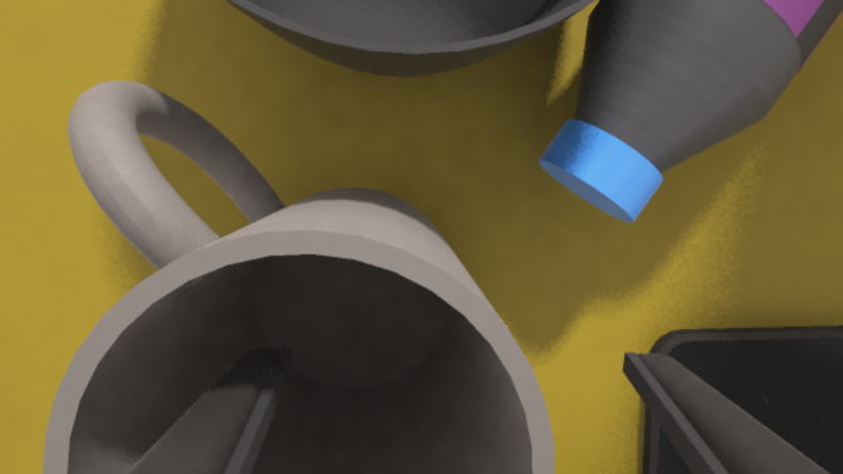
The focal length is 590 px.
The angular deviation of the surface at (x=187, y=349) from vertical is 0 deg.
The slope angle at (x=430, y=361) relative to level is 89 deg.
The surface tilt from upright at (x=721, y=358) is 90 deg.
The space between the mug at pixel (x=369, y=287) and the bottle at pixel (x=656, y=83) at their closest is 0.033 m.
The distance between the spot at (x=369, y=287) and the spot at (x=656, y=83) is 0.099 m.
